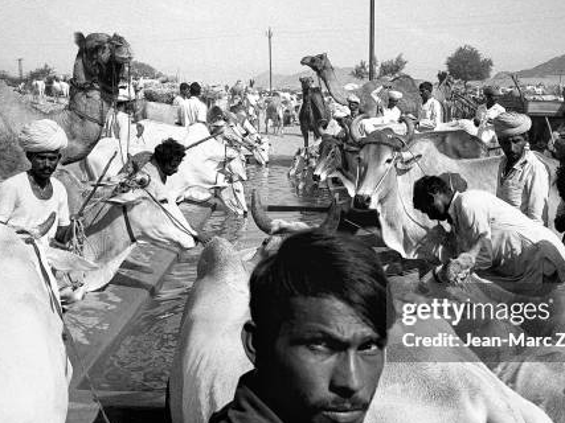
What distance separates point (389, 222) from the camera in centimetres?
800

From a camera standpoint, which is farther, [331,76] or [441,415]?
[331,76]

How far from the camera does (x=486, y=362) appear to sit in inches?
146

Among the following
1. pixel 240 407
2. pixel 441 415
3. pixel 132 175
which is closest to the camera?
pixel 240 407

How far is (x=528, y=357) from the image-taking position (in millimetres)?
3346

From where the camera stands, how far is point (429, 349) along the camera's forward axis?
9.89 feet

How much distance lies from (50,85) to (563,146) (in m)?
15.9

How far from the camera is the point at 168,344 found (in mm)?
6299

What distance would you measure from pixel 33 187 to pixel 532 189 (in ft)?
11.9

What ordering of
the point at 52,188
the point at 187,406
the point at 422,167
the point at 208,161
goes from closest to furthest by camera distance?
the point at 187,406
the point at 52,188
the point at 422,167
the point at 208,161

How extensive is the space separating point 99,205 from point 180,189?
2.97m

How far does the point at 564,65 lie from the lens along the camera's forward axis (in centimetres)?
710

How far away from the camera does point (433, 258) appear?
242 inches

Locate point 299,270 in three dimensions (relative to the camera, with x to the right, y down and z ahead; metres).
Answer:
(0.03, 0.11, 1.55)

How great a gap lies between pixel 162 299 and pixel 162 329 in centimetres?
88

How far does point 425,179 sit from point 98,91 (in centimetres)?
496

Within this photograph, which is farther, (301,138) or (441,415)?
(301,138)

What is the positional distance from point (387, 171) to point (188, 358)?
4.99 meters

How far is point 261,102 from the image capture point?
33981 millimetres

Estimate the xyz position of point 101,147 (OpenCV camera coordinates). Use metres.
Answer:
(-2.17, -0.77, 9.68)

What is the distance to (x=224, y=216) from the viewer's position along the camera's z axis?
1226 cm

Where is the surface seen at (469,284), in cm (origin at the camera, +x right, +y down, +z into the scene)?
(105, 41, 445)

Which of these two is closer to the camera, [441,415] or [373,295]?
[373,295]
